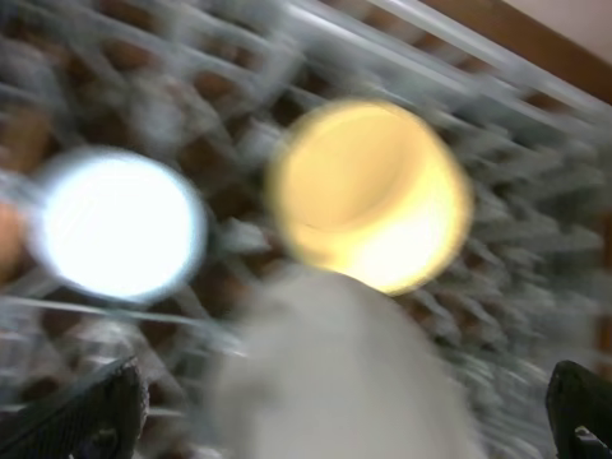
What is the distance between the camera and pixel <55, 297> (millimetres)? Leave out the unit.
247
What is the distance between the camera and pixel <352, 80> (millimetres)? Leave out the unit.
314
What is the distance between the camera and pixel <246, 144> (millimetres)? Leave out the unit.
301
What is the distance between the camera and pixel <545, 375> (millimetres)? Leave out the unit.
352
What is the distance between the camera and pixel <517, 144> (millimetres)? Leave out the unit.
337
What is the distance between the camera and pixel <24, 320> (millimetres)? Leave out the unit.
238
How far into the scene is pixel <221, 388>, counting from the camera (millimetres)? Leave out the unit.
262
